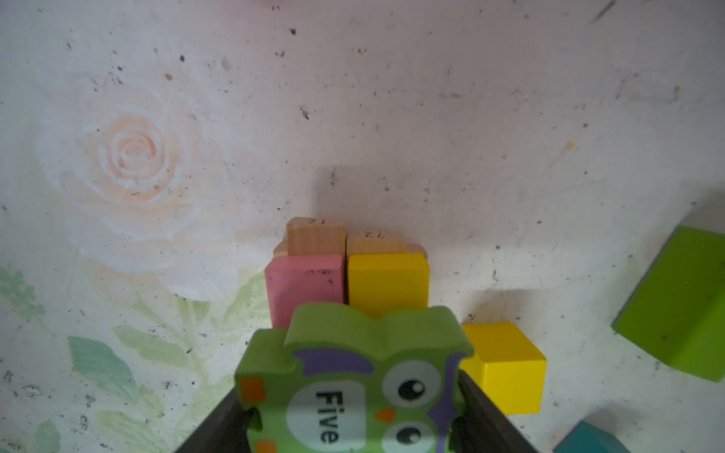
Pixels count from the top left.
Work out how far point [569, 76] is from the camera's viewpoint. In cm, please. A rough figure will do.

11 cm from the camera.

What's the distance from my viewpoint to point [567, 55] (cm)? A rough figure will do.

The camera is 11 cm from point [567, 55].

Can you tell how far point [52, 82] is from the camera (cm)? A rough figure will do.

Point [52, 82] sits about 12 cm away.

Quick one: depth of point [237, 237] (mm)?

Looks like 136 mm.

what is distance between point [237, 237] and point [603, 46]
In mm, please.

Best guess: 189 mm.

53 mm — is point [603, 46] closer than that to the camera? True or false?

false

